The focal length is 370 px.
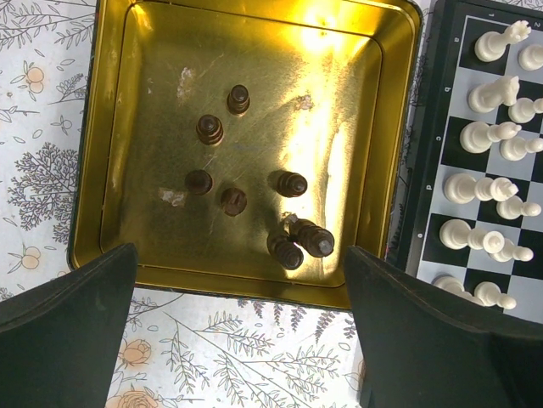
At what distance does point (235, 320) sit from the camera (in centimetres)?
24.5

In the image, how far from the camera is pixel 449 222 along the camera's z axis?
23.9cm

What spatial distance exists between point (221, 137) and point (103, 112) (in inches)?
2.79

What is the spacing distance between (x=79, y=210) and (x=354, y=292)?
139 mm

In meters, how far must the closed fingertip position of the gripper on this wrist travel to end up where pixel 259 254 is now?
0.094

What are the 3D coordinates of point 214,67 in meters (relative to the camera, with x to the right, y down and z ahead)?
(-0.037, -0.087, 0.232)

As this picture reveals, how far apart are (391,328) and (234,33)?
0.655ft

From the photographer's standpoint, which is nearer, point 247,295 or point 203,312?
point 247,295

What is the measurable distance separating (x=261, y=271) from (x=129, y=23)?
0.178 meters

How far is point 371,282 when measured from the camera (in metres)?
0.120

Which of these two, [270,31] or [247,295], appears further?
[270,31]

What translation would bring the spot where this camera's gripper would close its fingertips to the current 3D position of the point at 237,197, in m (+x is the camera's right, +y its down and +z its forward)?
(-0.007, -0.024, 0.055)

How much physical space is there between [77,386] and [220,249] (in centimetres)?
14.8

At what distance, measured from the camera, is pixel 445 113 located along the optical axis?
0.785 ft

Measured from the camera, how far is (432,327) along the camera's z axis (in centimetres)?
8.2

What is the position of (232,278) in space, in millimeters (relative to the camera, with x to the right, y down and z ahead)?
(-26, 48, 237)

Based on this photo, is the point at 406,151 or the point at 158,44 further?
the point at 406,151

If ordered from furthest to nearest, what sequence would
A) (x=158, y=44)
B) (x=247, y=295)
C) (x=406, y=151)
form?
(x=406, y=151)
(x=158, y=44)
(x=247, y=295)

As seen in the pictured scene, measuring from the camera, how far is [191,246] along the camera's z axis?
9.26 inches

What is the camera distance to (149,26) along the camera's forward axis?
226mm

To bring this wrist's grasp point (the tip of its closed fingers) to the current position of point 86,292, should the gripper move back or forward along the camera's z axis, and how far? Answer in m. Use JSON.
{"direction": "back", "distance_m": 0.052}

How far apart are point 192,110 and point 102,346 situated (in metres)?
0.161

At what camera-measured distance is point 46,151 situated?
22.5 cm

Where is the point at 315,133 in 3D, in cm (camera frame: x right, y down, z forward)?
(2.8, -4.6, 24.2)

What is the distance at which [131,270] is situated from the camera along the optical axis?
13.7cm

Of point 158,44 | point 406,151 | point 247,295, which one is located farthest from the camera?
point 406,151

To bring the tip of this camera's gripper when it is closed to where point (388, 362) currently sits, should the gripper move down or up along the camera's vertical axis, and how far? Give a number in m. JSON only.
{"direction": "down", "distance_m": 0.025}
